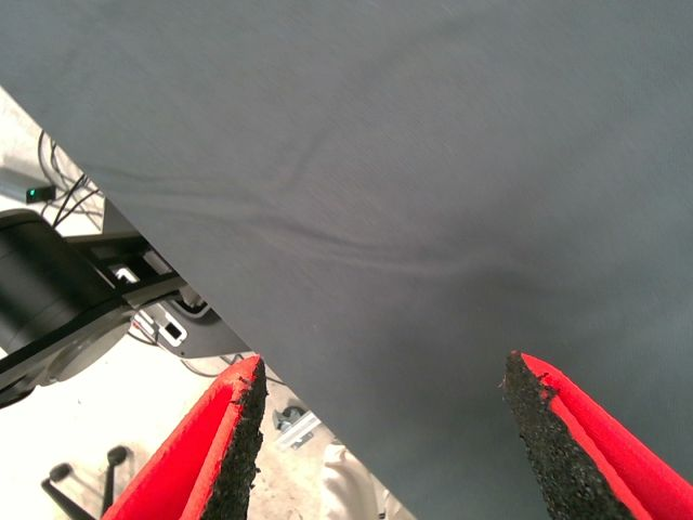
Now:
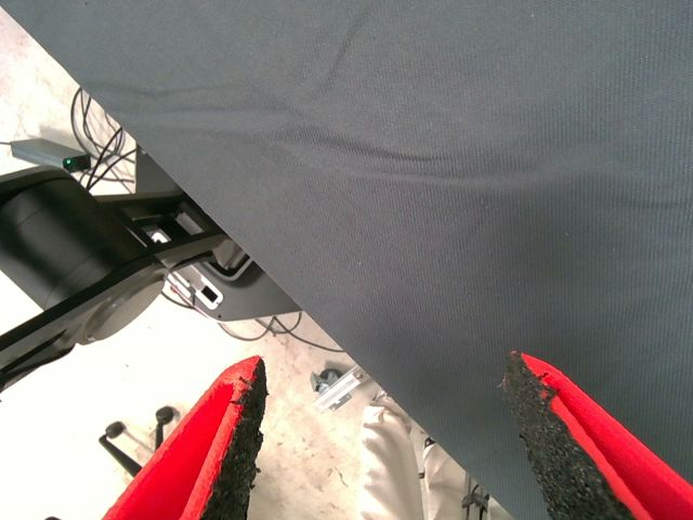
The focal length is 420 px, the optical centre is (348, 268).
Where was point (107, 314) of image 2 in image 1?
[72, 356]
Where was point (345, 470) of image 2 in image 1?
[305, 512]
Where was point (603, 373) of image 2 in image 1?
[514, 423]
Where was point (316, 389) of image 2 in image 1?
[278, 427]
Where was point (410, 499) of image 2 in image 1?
out of view
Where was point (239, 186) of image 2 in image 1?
[215, 259]
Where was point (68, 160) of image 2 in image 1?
[32, 191]
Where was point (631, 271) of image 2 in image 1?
[530, 341]
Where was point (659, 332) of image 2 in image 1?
hidden
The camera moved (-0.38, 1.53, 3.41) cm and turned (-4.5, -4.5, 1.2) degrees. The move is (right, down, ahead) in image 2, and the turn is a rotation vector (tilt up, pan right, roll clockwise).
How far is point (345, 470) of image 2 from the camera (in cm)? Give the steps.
Match in image 1: (305, 512)
Lens distortion: small
With the camera's turn undone = (305, 512) rotated by (4.5, 4.5, -1.2) degrees = (344, 469)
Shift in x = 344 - 345 = -1 px, too small to triangulate
Estimated depth ≈ 156.9 cm
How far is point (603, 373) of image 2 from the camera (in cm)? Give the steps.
Match in image 1: (514, 423)
Lens distortion: small
With the camera's turn undone = (514, 423) rotated by (4.5, 4.5, -1.2) degrees = (552, 387)
Shift in x = 552 - 603 = -51 px
Pixels from centre = 552 - 348 = 204 px
Depth = (focal length × move right - pixels from centre × move ahead) / shift = (420 × (-0.38) - 204 × 3.41) / (-51) = (-159.6 - 695.64) / (-51) = -855.24 / (-51) = 16.8 cm
